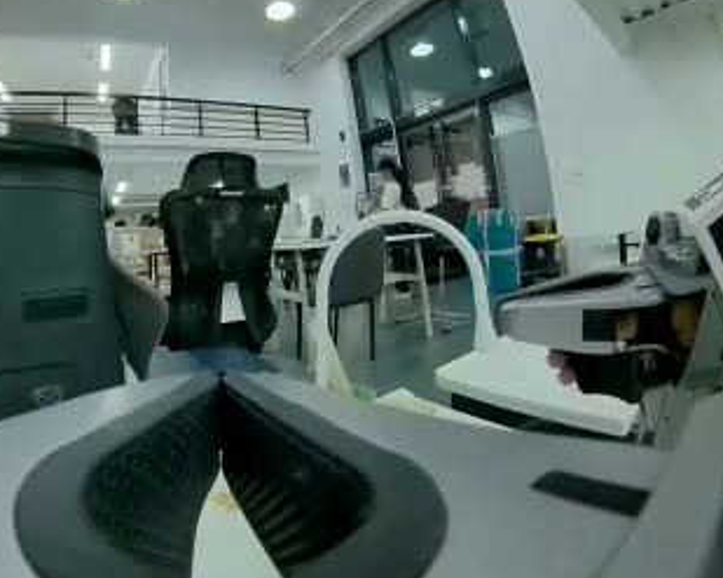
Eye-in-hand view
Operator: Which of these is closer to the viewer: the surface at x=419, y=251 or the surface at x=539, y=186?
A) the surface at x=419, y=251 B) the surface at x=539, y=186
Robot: A
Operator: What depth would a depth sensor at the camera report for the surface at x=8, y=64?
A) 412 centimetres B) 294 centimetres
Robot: B
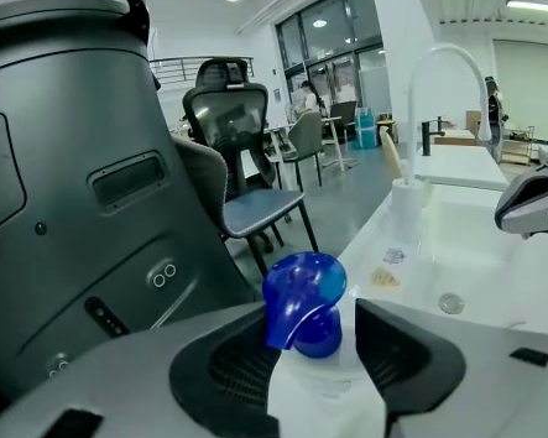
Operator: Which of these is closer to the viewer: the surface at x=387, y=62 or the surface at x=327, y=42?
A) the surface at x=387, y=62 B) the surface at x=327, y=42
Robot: A
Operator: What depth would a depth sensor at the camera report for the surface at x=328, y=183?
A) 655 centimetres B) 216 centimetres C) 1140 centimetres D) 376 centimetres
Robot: B
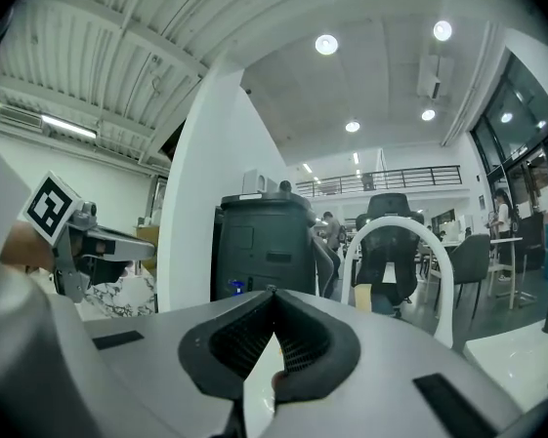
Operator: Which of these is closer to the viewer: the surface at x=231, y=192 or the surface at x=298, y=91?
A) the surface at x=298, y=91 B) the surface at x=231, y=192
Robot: B
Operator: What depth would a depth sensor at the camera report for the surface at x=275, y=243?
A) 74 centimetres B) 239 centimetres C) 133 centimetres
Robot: A
